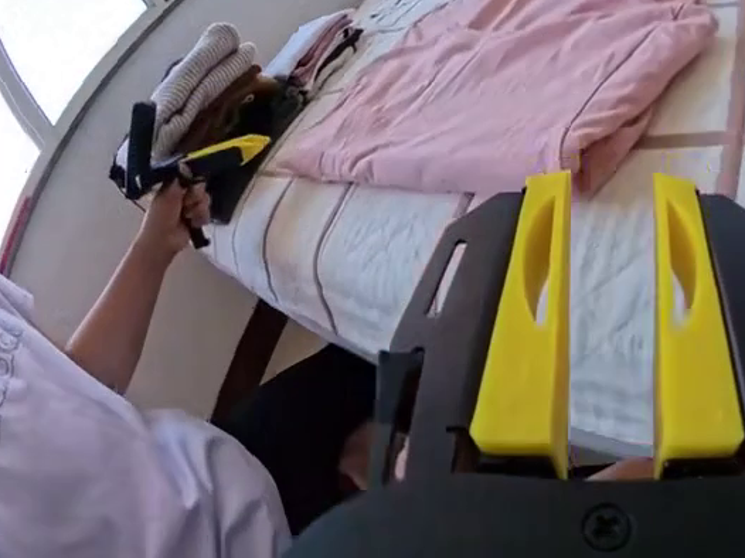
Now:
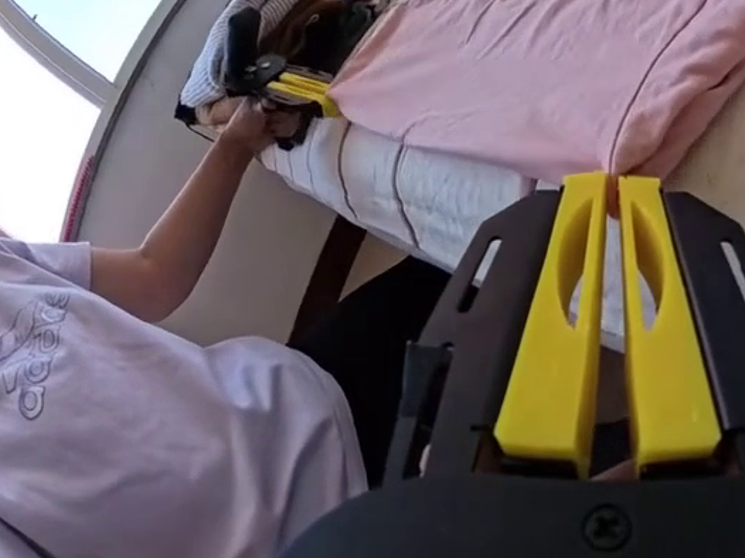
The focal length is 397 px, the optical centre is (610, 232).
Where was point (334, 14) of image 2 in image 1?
[268, 97]
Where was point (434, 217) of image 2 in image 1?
[352, 303]
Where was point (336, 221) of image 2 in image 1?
[255, 312]
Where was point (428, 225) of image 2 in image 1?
[347, 311]
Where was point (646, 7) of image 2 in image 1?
[544, 115]
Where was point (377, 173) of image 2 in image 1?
[301, 256]
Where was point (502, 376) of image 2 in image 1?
moved
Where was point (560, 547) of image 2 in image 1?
on the gripper
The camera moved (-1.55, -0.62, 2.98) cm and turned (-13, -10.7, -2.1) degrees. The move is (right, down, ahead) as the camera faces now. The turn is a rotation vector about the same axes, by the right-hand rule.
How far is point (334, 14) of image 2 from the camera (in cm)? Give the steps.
Match in image 1: (268, 97)
Lens distortion: too large to triangulate
Estimated depth ≈ 49.5 cm
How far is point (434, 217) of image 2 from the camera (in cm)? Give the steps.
Match in image 1: (352, 303)
Lens distortion: too large to triangulate
Estimated depth ≈ 28.2 cm
